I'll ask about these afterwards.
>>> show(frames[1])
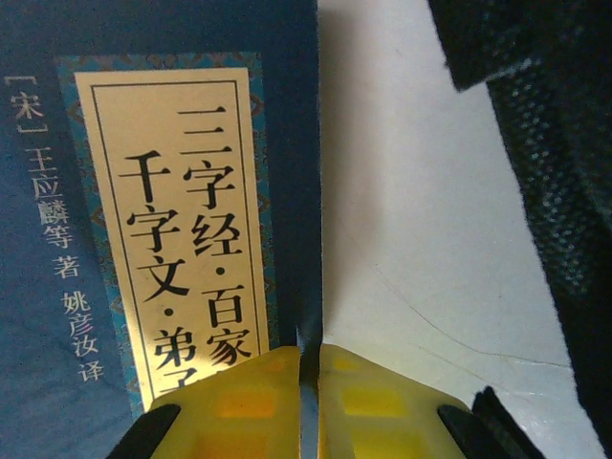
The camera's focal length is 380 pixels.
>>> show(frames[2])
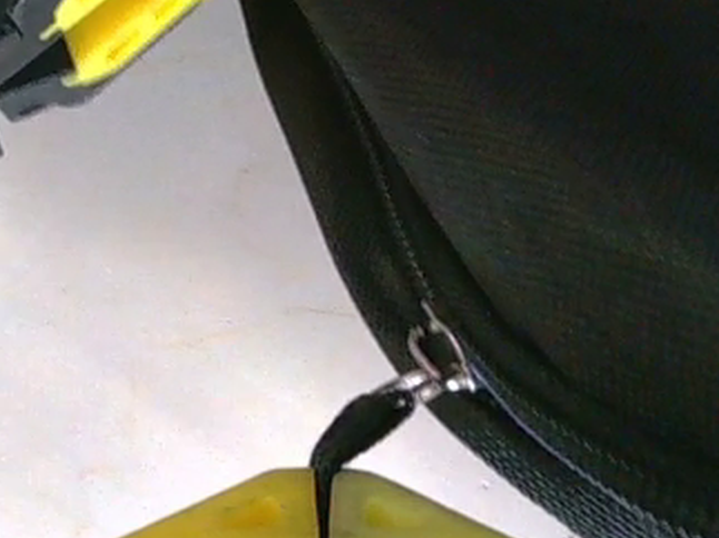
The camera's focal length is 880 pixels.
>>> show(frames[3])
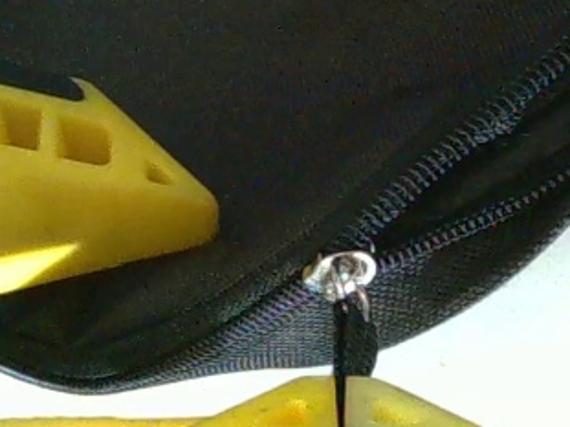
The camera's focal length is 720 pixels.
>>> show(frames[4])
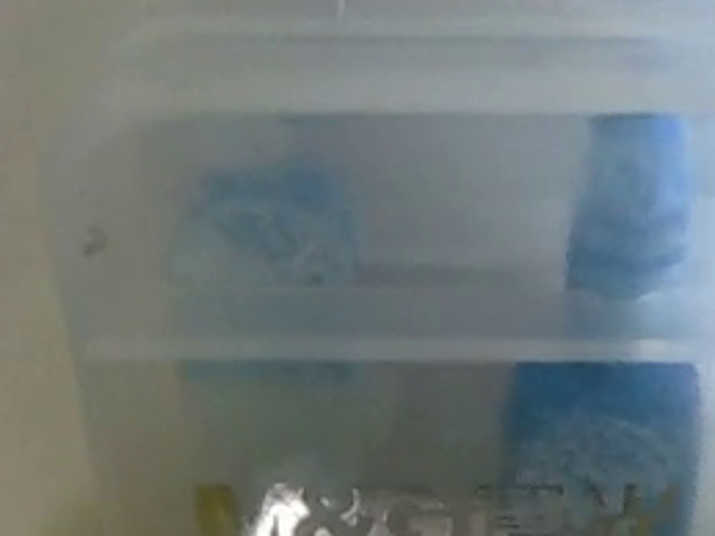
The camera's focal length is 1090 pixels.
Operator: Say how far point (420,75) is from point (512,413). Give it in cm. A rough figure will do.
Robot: 2 cm.
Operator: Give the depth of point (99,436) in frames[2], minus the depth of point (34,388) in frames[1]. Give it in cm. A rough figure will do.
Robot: 21 cm.
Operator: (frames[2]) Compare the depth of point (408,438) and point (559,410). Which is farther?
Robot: Point (408,438).
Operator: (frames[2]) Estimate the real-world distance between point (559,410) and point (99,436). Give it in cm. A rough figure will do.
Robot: 20 cm.
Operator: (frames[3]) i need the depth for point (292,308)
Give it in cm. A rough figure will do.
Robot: 12 cm.
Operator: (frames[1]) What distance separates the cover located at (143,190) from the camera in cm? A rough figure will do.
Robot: 7 cm.
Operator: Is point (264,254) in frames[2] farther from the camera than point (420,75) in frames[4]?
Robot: Yes.
